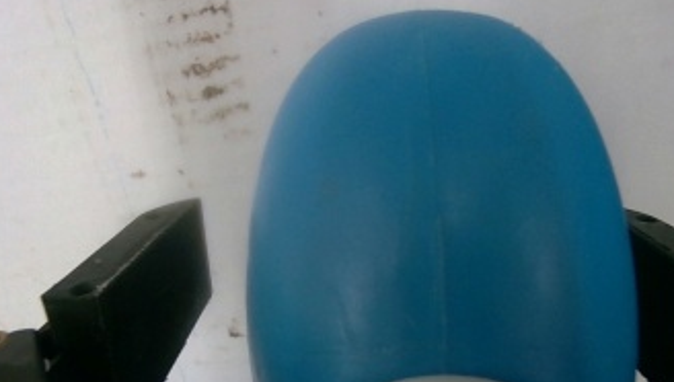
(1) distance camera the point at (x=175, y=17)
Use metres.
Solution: It's roughly 0.204 metres from the lens.
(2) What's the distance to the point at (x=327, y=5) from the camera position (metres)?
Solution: 0.194 metres, roughly.
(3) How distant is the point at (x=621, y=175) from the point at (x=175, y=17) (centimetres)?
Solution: Somewhere around 21.5 centimetres.
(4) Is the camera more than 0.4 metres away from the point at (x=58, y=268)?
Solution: No
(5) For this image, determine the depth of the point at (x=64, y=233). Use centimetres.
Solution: The depth is 24.8 centimetres.
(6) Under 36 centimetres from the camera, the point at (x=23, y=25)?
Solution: Yes
